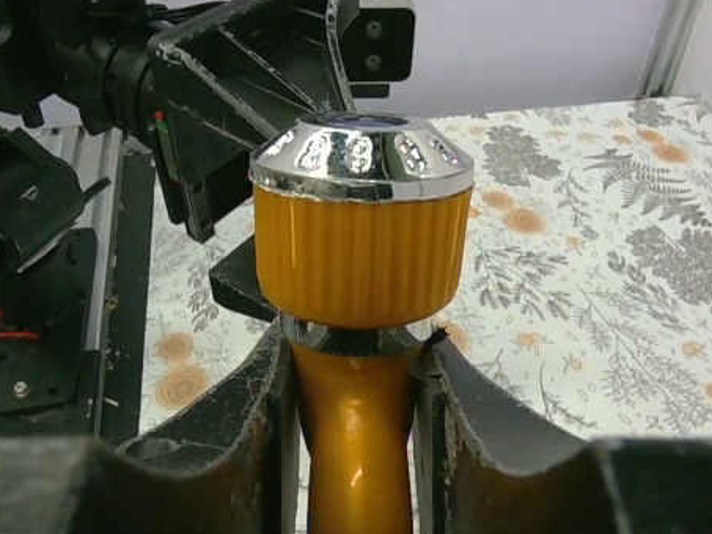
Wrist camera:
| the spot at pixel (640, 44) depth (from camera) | 33 inches |
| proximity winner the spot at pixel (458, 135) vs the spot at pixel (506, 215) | The spot at pixel (506, 215) |
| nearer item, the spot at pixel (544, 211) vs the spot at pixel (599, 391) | The spot at pixel (599, 391) |
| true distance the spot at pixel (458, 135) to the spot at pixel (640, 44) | 13 inches |
